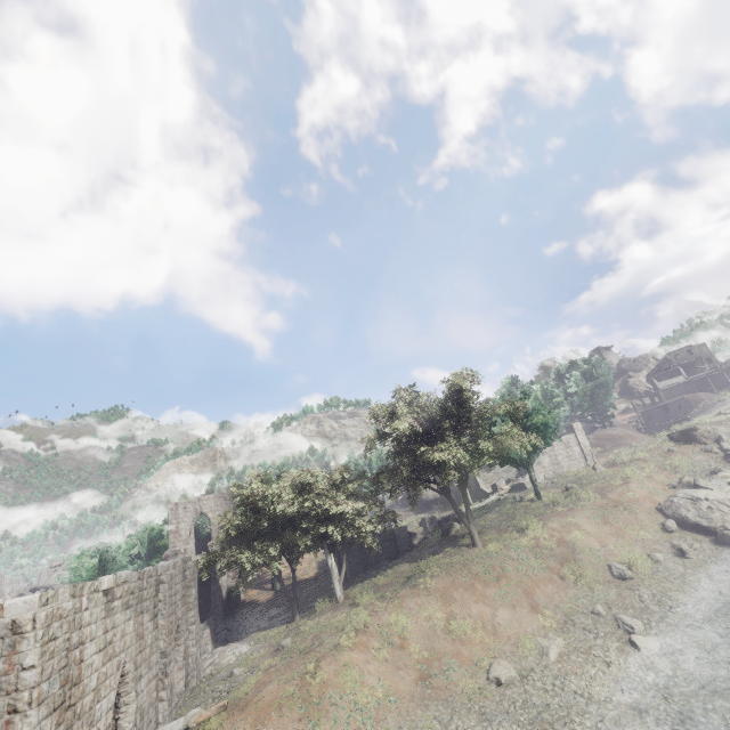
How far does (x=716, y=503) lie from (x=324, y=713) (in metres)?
27.2

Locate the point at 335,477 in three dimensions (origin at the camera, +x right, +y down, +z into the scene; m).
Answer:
(-2.08, 8.02, 26.06)

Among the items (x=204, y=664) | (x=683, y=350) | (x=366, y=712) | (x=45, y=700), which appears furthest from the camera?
(x=683, y=350)

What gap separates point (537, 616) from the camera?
1842 cm

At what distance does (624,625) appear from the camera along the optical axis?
16.9 m

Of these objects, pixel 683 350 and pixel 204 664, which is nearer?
pixel 204 664

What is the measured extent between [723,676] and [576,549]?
29.5 ft

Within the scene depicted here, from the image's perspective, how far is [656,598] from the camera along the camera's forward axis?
61.0 ft

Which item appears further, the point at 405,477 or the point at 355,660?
the point at 405,477

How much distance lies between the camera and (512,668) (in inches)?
604

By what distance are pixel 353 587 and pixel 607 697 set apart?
15.0 meters

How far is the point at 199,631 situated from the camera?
75.2 ft

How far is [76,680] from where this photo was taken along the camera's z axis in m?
9.77

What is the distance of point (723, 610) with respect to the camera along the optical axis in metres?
17.2

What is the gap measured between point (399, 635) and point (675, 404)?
210 ft

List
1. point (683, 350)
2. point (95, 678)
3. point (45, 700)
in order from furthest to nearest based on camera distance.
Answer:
point (683, 350) → point (95, 678) → point (45, 700)

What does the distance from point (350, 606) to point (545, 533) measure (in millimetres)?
13298

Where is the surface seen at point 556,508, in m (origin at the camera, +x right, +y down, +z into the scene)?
(14.23, 10.66, 27.19)

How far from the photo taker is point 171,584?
688 inches

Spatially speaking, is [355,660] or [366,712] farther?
[355,660]

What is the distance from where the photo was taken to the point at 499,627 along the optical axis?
18062mm

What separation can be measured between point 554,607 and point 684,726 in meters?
6.95

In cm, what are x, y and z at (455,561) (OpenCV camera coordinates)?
(554, 1201, 2228)
